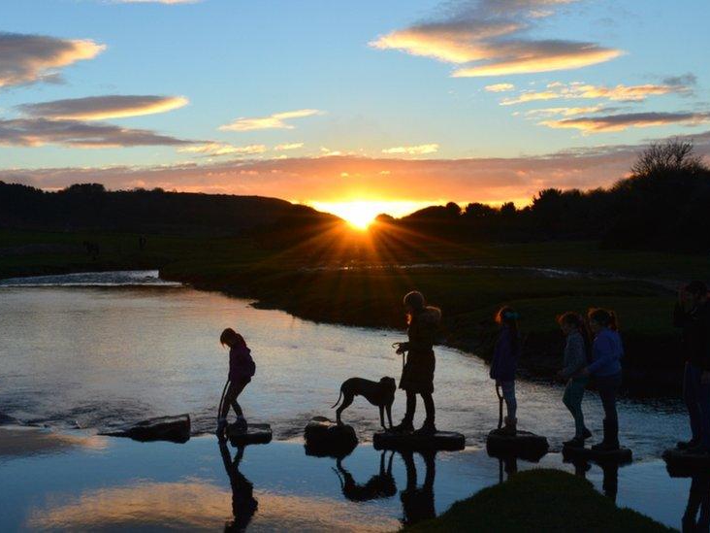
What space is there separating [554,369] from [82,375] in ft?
47.9

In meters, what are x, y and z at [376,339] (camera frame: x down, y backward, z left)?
(2.96, -37.84, -0.89)

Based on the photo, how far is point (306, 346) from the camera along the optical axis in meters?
35.5

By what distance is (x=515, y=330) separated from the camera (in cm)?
1768

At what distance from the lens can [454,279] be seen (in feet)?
189

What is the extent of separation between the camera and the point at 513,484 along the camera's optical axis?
13518 millimetres

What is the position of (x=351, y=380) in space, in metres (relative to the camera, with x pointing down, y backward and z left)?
(2.24, -18.42, 0.07)

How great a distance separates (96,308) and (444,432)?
126 ft

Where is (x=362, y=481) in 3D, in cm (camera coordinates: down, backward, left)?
(358, -1558, -12)

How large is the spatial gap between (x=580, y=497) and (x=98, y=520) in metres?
6.82

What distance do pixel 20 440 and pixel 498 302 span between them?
89.3 ft

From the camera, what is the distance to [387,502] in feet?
46.9

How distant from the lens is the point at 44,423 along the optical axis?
68.8 ft

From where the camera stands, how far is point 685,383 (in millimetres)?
16930

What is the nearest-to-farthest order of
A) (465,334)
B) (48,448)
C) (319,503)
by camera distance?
(319,503), (48,448), (465,334)

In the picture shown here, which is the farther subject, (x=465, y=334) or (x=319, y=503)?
(x=465, y=334)

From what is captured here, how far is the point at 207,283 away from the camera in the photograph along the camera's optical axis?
246ft

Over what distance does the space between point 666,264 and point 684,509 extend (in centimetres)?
5667

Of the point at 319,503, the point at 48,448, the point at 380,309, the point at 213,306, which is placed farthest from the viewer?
the point at 213,306

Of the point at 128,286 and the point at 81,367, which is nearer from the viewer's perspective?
the point at 81,367

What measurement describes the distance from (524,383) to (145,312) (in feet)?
92.5

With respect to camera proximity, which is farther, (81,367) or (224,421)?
(81,367)

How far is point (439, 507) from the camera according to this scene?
13838 millimetres
